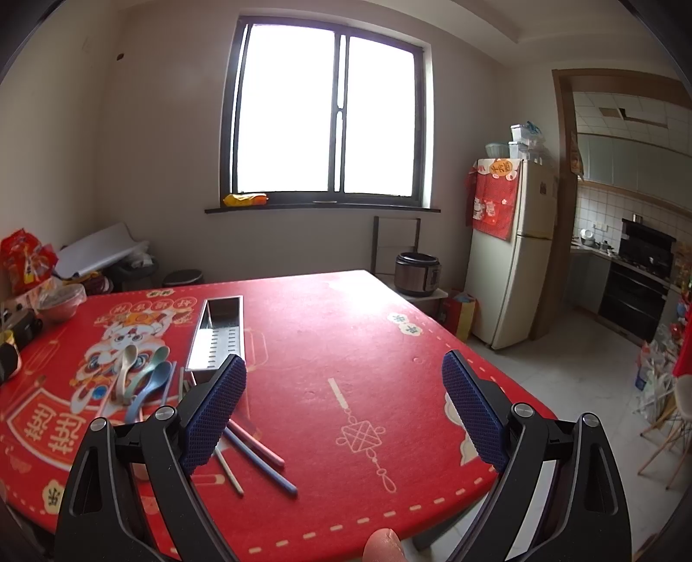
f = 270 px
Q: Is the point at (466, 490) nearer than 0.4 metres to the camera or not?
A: Yes
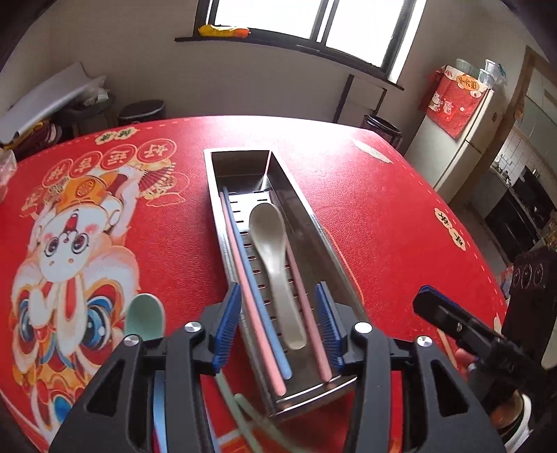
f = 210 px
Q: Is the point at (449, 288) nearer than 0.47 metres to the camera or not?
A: Yes
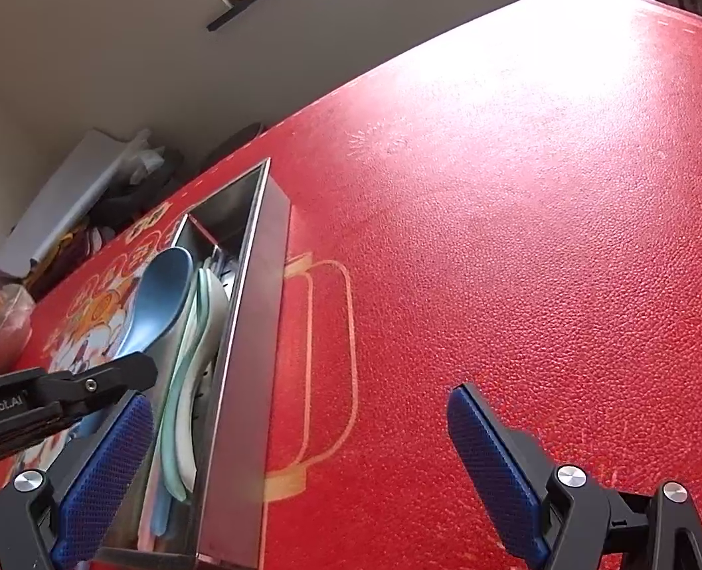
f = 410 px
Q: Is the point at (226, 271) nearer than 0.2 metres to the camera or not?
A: No
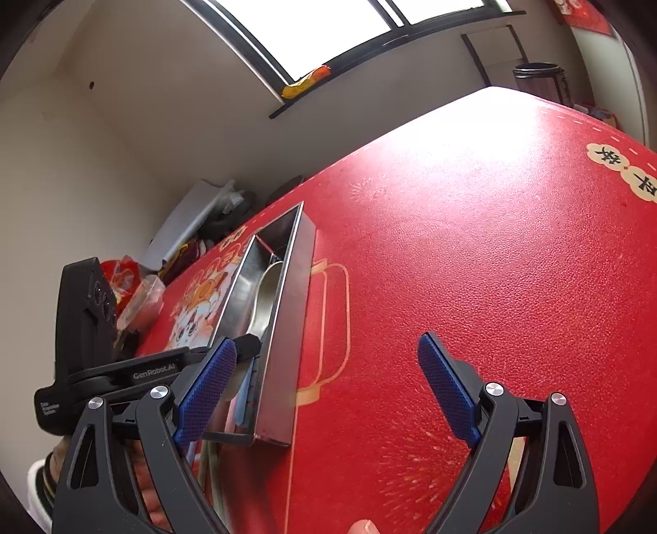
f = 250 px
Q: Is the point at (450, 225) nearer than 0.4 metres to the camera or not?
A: Yes
